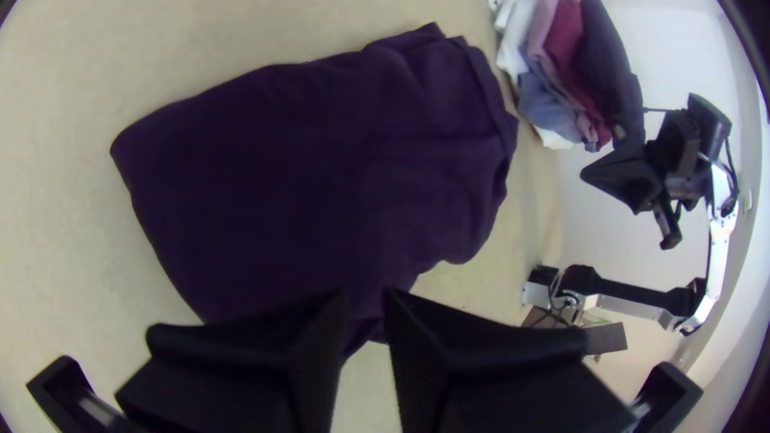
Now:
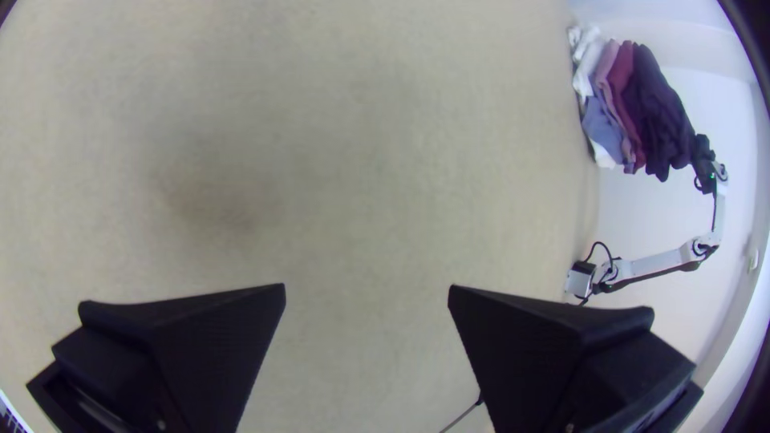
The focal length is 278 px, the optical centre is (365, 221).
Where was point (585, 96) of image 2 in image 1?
[516, 75]
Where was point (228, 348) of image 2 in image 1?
on the gripper
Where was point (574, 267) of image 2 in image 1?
[532, 277]
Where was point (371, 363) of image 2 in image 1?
out of view
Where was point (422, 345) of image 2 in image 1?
out of view
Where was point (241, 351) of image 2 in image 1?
on the gripper
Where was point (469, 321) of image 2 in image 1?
on the gripper
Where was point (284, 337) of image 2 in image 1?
out of view
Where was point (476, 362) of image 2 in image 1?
on the gripper
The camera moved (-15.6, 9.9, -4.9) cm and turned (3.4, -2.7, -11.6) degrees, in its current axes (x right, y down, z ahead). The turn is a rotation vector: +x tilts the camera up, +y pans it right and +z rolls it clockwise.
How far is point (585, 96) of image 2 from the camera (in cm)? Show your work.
In image 1: (516, 75)
Lens distortion: too large to triangulate
Depth ~ 38.2 cm
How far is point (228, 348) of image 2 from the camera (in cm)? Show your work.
In image 1: it moves with the camera, so can't triangulate
Depth ~ 6.4 cm
